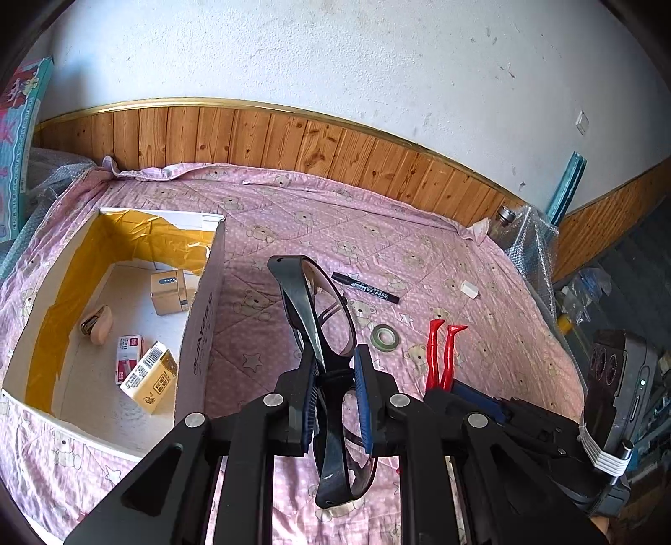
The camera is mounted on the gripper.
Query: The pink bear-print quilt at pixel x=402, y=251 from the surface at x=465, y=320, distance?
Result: 0.224 metres
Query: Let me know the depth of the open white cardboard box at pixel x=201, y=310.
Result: 0.237 metres
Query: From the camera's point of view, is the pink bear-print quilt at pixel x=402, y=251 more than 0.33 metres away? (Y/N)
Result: Y
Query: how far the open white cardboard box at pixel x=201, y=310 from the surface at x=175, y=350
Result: 0.107 metres
